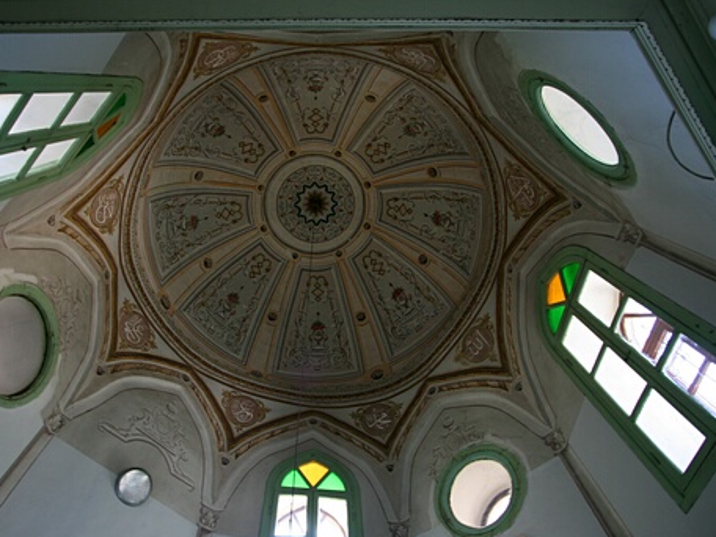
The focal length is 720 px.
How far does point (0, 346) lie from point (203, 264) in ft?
15.0

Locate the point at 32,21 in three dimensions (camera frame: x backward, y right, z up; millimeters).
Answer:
(-4399, -2033, 1544)

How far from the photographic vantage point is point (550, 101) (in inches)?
310

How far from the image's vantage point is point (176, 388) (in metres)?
10.5

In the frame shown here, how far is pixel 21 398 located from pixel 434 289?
6.60 m

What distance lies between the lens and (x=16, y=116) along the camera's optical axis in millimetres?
5957

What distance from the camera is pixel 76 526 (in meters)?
8.13

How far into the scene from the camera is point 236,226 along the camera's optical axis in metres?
12.6

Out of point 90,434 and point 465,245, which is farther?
point 465,245

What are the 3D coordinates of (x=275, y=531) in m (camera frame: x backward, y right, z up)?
(-9.60, -1.11, -3.54)

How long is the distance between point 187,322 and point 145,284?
1.03m

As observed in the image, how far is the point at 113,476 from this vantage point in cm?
892

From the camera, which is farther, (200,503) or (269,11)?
(200,503)

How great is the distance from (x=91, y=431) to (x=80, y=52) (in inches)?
201

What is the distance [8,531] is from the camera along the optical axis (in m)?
7.43

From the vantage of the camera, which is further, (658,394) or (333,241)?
(333,241)

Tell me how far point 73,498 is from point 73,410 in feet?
3.71

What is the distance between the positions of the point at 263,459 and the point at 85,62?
6.49 m

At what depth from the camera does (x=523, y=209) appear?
10186mm

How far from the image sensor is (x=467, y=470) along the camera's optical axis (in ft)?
31.9

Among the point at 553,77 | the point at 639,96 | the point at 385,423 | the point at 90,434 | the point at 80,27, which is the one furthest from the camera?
the point at 385,423

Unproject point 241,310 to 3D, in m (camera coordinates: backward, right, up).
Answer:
(-12.34, -2.02, -0.72)

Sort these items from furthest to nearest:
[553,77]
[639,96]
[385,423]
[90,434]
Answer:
[385,423]
[90,434]
[553,77]
[639,96]
